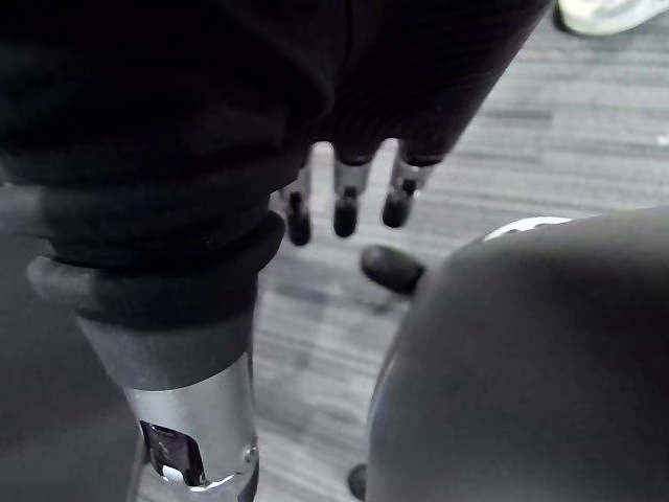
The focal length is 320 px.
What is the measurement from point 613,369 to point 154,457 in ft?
0.366

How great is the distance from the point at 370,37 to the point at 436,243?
1.684 ft

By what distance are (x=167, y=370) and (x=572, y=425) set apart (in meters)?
0.097

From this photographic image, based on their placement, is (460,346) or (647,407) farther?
(460,346)

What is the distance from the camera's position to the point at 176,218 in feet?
0.165

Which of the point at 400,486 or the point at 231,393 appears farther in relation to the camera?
the point at 400,486

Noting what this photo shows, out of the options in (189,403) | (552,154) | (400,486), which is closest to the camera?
(189,403)

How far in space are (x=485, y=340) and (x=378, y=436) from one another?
49mm

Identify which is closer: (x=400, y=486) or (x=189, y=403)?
(x=189, y=403)

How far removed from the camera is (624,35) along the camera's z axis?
46.4cm

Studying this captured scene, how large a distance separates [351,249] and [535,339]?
0.500m

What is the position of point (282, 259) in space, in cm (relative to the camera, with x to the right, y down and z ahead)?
(-8.6, -0.6, 62.4)

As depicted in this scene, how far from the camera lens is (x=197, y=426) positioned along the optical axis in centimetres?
7.2

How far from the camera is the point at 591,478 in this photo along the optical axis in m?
0.073

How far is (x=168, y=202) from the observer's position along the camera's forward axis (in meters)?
0.048

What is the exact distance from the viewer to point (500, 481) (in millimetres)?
82

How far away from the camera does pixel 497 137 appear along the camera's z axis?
20.34 inches

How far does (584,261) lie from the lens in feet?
0.292

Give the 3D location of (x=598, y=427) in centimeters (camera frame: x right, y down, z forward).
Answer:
(6.6, 4.0, 7.5)

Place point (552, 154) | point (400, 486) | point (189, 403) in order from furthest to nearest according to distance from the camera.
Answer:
1. point (552, 154)
2. point (400, 486)
3. point (189, 403)

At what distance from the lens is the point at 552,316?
3.47 inches

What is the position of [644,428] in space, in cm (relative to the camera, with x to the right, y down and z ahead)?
(7.4, 3.8, 7.1)

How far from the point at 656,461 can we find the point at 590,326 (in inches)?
1.27
